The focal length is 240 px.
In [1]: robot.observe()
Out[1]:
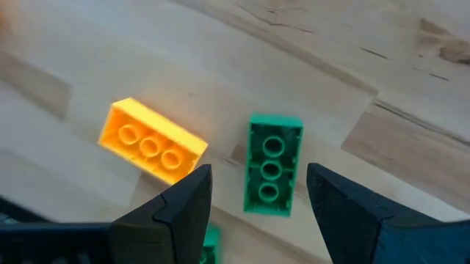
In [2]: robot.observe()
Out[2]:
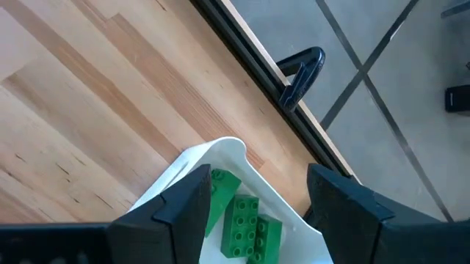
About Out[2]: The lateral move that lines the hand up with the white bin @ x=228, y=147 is 0.8 inches to the left.
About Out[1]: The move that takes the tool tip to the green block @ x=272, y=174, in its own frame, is 0.4 inches to the right, 0.9 inches down and 1.4 inches forward.
